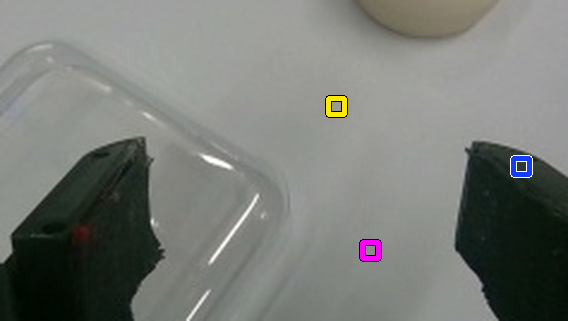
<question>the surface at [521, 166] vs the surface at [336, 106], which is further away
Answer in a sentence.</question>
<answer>Measured from the camera, the farther of the surface at [521, 166] and the surface at [336, 106] is the surface at [336, 106].</answer>
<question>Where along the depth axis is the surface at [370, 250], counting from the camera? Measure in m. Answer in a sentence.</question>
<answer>From where the picture was taken, the surface at [370, 250] is about 0.188 meters away.</answer>
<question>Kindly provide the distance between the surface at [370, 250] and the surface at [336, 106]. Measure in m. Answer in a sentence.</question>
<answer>As the crow flies, the surface at [370, 250] to the surface at [336, 106] is 0.060 meters.</answer>
